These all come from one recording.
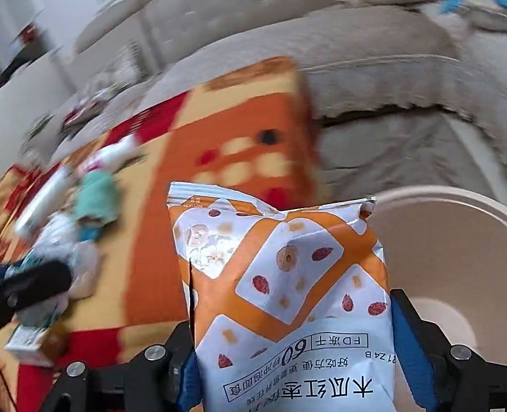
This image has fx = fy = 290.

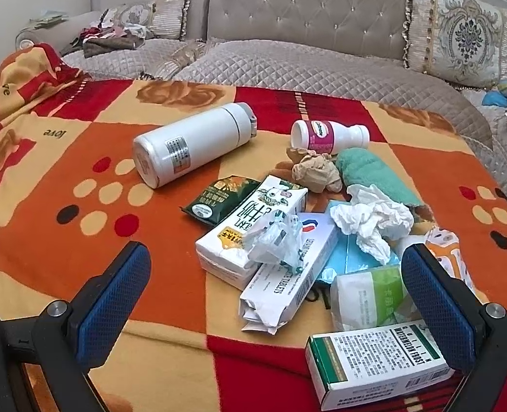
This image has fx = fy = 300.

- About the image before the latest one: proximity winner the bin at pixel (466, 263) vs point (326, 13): The bin at pixel (466, 263).
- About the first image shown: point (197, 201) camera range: 11 centimetres.
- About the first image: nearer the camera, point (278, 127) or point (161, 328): Point (161, 328).
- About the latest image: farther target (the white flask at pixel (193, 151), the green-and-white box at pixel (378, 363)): The white flask.
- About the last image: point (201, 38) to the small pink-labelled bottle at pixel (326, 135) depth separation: 118 centimetres.
